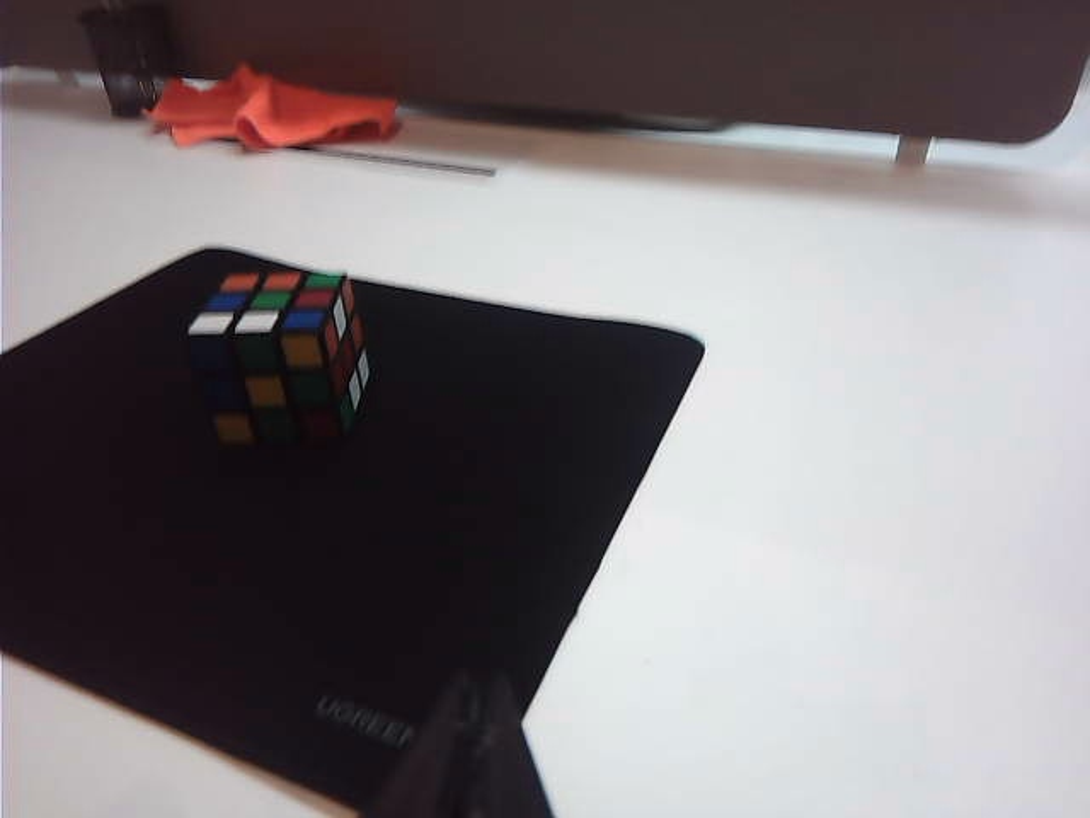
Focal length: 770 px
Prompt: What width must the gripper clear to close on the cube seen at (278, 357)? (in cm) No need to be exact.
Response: Around 8 cm.

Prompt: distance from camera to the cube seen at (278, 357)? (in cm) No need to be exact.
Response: Around 33 cm.

